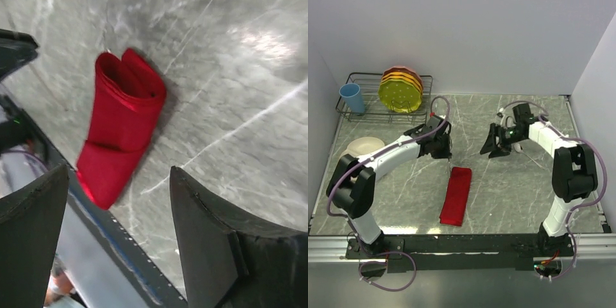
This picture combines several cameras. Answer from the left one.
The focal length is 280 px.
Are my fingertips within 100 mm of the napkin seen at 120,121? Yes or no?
no
